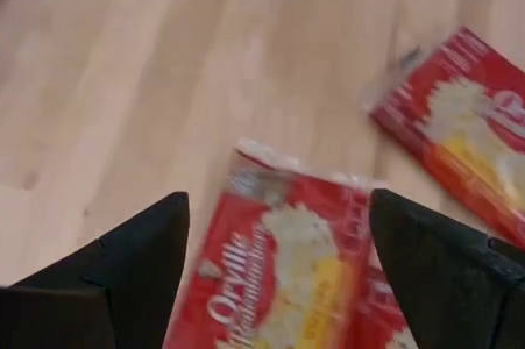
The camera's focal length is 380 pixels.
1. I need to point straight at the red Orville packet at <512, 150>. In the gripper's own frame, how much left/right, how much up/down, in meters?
right: 0.166 m; down: 0.034 m
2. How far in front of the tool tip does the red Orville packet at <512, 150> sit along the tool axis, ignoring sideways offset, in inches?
5.4 in
